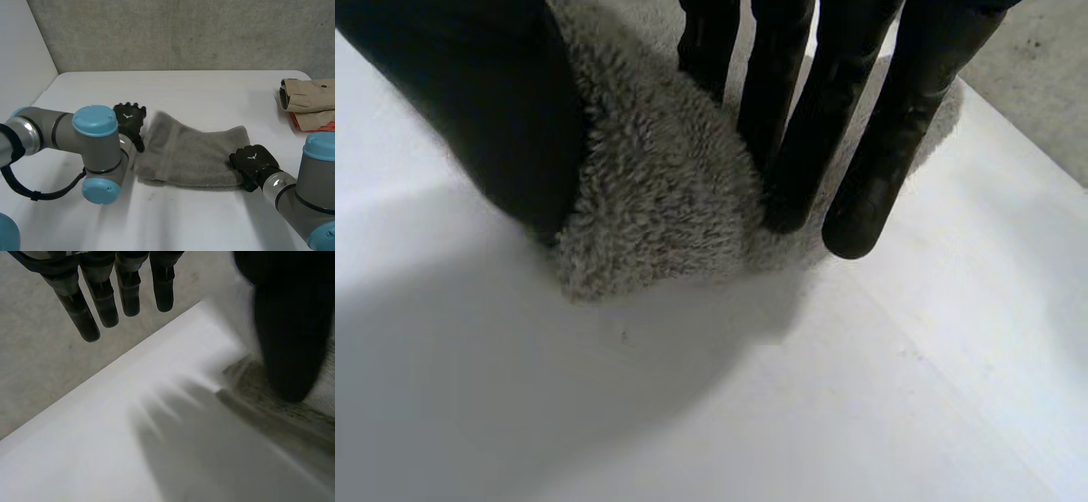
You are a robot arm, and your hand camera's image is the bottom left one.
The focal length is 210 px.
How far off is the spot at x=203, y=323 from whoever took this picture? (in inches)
16.9

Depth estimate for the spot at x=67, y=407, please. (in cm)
44.8

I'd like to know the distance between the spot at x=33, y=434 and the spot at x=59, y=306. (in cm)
31.9

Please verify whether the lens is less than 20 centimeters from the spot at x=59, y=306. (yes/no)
No.

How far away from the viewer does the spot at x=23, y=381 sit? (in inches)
21.1

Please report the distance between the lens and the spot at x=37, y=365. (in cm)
53.8

